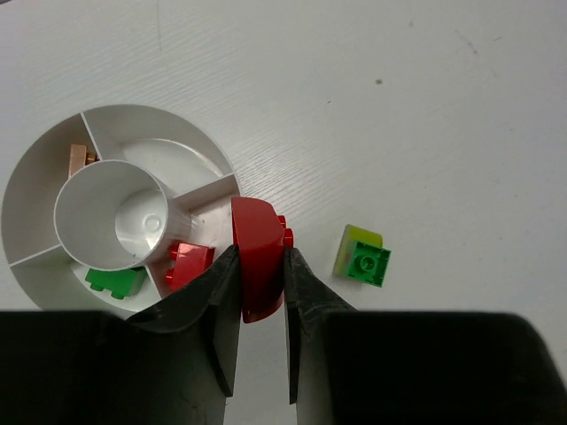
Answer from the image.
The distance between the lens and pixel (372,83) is 34.3 cm.
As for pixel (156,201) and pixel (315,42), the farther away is pixel (315,42).
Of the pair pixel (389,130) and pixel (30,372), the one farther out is pixel (389,130).
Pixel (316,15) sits 34.2 cm from the camera.
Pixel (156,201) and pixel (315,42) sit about 21.7 cm from each other.
